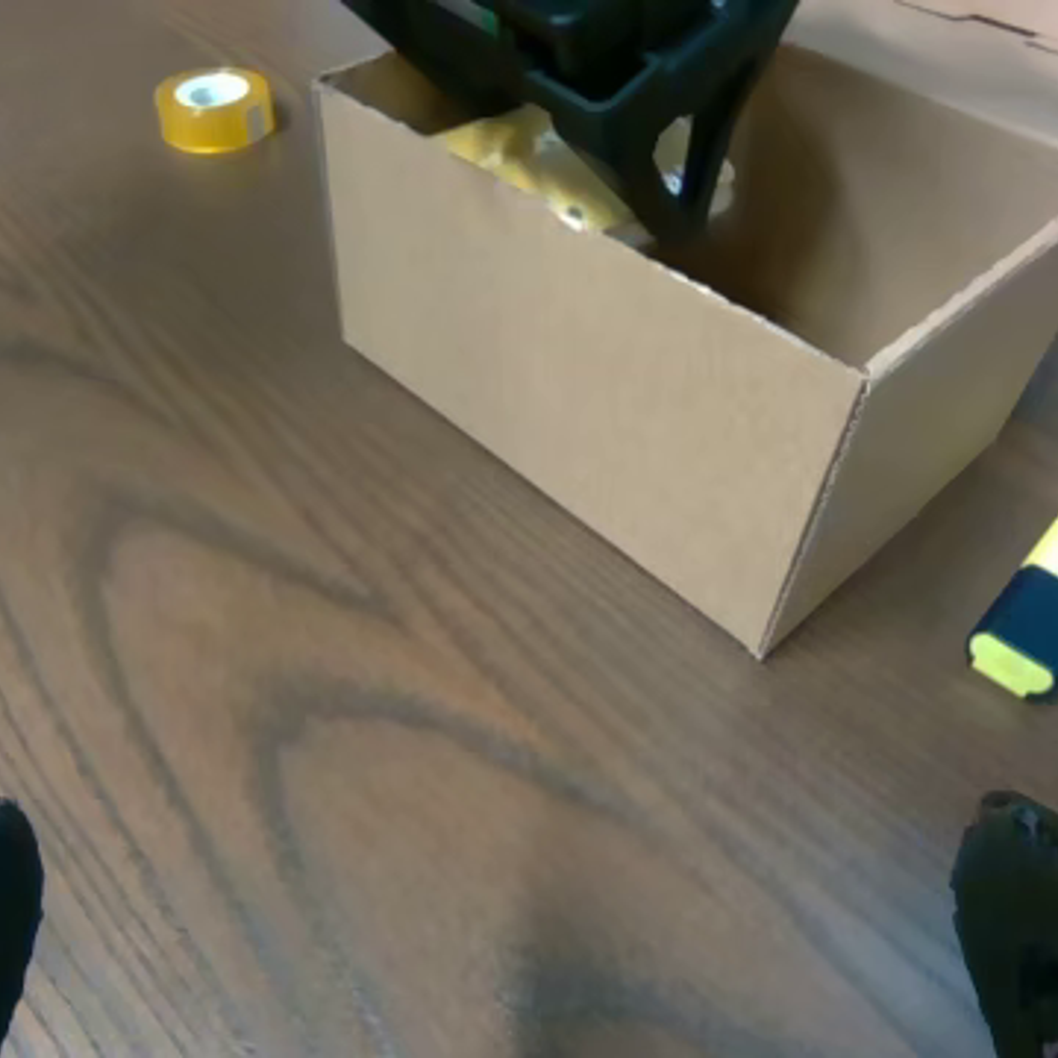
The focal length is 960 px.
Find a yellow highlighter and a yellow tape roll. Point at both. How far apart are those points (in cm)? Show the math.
Yellow highlighter: pixel (1033, 636), depth ≈ 25.3 cm
Yellow tape roll: pixel (210, 101), depth ≈ 45.2 cm
Gap in the image plane ≈ 36.1 cm
Depth gap = 45.2 − 25.3 = 19.9 cm
Total distance = √(gap in the image plane² + depth gap²) = √(36.1² + 19.9²) = 41.2 cm
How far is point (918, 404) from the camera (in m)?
0.225
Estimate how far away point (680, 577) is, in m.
0.272
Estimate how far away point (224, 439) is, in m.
0.323
